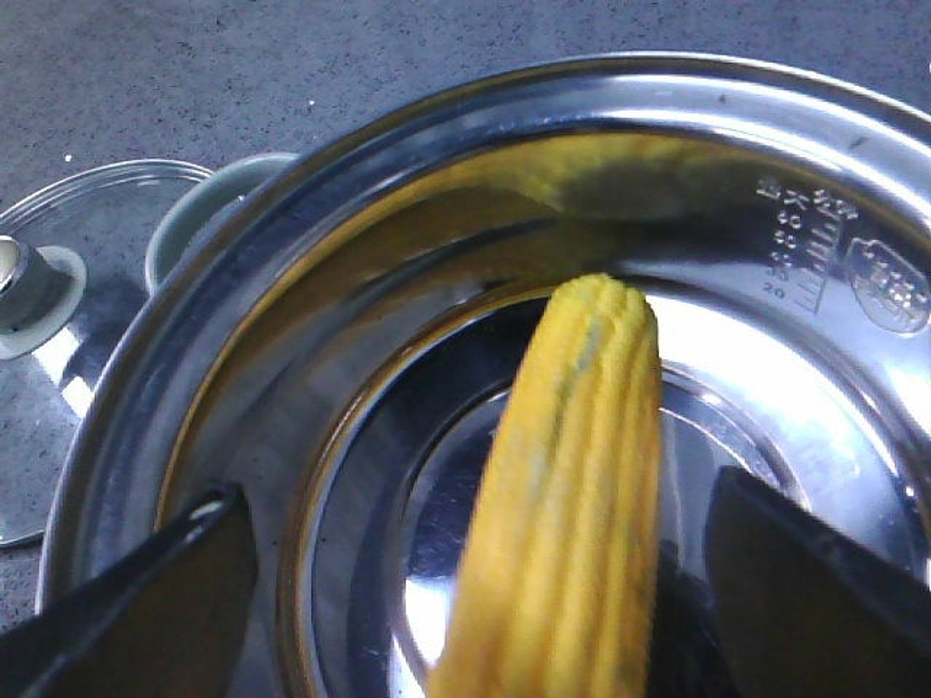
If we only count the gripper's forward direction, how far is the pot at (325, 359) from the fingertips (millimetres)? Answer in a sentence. The fingertips would draw level with the pot at (325, 359) after a forward move of 107 millimetres.
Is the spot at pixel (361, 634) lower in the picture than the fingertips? Yep.
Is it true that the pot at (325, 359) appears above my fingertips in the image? Yep.
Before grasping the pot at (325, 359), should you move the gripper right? Nope.
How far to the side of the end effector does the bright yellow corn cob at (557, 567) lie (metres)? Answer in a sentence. The left-right offset of the bright yellow corn cob at (557, 567) with respect to the end effector is 0.015 metres to the right.
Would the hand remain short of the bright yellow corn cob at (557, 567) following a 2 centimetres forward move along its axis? Nope.
